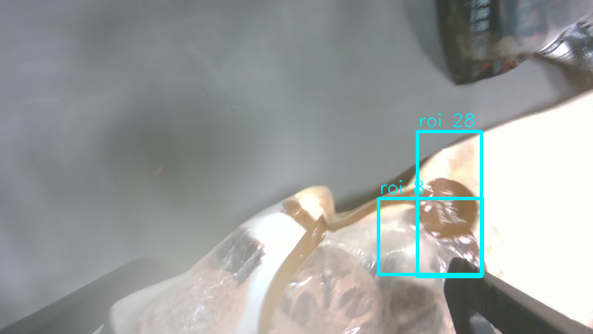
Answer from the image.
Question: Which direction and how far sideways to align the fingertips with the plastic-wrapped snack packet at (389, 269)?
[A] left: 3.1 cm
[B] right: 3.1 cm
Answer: B

